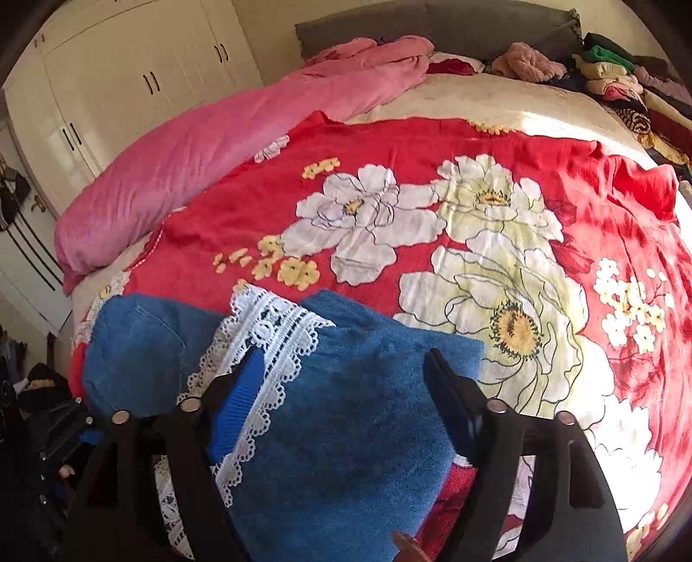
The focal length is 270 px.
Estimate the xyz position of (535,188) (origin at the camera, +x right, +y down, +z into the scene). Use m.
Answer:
(0.219, -0.109, 0.231)

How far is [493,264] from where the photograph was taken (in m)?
0.19

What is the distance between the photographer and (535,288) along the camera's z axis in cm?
16.4

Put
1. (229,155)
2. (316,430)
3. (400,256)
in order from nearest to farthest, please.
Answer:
(316,430)
(400,256)
(229,155)

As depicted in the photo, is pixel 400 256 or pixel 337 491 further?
pixel 400 256

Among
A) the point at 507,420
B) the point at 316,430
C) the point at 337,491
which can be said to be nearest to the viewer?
the point at 507,420

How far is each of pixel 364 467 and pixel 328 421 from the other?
3.3 cm

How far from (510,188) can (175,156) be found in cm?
58.3

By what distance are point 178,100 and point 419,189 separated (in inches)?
96.63

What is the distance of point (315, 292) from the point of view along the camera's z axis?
0.699 feet

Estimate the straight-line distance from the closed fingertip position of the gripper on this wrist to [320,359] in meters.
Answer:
0.03

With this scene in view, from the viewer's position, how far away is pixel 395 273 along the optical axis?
0.658 ft

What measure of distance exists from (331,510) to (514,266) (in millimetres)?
210

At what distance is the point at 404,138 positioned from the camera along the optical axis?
1.160 feet

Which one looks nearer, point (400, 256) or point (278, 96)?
point (400, 256)

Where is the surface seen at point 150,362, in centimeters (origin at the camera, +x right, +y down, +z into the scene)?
(-18.2, 7.3, 19.3)

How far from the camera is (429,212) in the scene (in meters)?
0.24

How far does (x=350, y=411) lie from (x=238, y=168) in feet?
1.74

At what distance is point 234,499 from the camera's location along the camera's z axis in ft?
0.36

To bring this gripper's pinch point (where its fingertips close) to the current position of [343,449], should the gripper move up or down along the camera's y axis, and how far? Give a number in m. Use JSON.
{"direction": "down", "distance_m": 0.050}

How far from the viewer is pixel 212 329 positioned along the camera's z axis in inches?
7.86

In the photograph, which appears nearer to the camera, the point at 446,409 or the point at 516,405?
the point at 446,409

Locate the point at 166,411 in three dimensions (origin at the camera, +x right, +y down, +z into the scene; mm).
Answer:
(-145, 105, 164)

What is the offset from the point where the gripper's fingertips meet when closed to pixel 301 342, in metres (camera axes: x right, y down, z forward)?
(-0.026, -0.002, 0.025)

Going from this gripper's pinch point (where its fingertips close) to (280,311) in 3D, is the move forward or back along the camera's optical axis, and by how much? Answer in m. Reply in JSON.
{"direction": "forward", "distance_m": 0.035}

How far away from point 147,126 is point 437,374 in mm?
2475

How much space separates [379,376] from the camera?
0.14 metres
